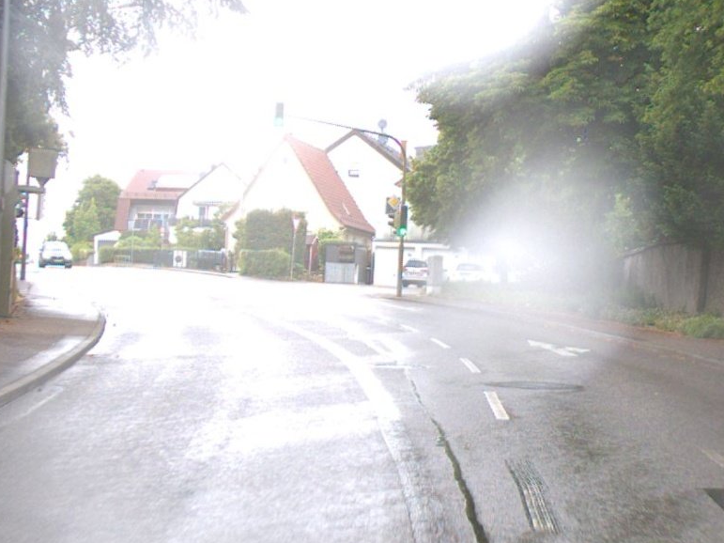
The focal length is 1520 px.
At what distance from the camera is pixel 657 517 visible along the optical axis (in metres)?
9.00

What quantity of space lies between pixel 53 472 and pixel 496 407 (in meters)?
5.75

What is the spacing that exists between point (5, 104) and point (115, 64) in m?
5.42

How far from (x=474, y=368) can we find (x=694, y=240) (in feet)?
49.8

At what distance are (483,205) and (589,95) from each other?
21.2 metres

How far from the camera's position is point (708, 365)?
21973mm

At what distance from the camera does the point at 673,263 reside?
40569 mm

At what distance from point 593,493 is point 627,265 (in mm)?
44598

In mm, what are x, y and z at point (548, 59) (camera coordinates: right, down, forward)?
(4889, -5273, 39335)

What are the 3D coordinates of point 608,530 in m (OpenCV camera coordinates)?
(1.41, 1.41, 8.60)

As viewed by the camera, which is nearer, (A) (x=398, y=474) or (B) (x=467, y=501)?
(B) (x=467, y=501)

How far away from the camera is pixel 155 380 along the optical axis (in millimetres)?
18533

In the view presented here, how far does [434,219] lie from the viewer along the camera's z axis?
2488 inches

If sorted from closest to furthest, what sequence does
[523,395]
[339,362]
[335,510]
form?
1. [335,510]
2. [523,395]
3. [339,362]

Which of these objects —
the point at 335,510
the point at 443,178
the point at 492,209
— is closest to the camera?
the point at 335,510

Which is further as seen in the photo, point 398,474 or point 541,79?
point 541,79

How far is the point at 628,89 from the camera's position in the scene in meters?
35.5

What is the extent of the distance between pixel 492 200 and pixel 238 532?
48.2m

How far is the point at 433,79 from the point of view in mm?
43852

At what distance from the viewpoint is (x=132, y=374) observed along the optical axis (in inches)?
752

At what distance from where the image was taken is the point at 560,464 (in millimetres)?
11183

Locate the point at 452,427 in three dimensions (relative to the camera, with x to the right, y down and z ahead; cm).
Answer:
(81, 132, 1344)

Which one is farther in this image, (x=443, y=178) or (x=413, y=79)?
(x=443, y=178)
